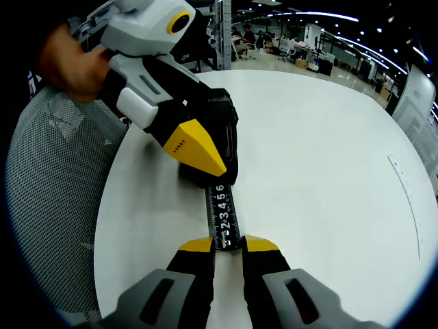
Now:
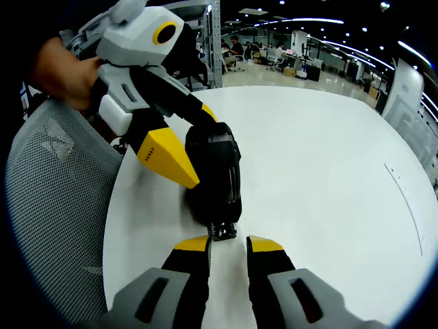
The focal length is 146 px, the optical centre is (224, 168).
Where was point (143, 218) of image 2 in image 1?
[137, 192]
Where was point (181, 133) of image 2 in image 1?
hidden
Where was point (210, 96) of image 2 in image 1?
[217, 79]
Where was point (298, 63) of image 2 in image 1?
[310, 56]
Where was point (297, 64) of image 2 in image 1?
[309, 56]
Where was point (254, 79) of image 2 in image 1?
[265, 68]
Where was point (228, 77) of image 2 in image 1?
[239, 65]
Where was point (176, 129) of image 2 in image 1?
hidden
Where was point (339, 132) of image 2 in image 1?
[346, 123]
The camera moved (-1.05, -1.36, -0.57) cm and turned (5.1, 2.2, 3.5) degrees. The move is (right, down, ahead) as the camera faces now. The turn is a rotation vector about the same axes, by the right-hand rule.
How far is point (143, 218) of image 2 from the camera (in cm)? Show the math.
Match in image 1: (137, 192)
Lens distortion: too large to triangulate
Depth ≈ 15.8 cm
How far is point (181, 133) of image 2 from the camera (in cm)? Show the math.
Match in image 1: hidden, so can't triangulate
Depth ≈ 27.2 cm
